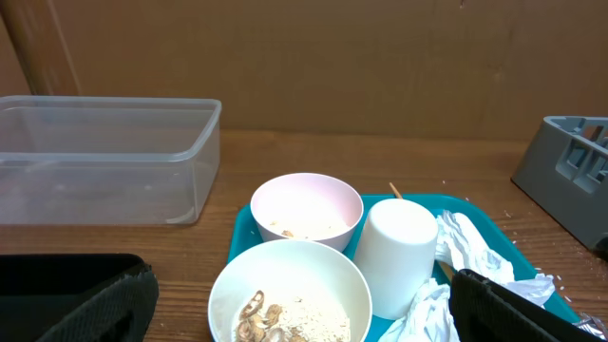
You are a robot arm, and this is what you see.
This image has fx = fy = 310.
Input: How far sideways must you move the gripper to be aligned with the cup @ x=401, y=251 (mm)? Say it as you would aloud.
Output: Right by seventy-four millimetres
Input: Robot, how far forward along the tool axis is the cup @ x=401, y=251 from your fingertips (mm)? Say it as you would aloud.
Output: One hundred thirteen millimetres
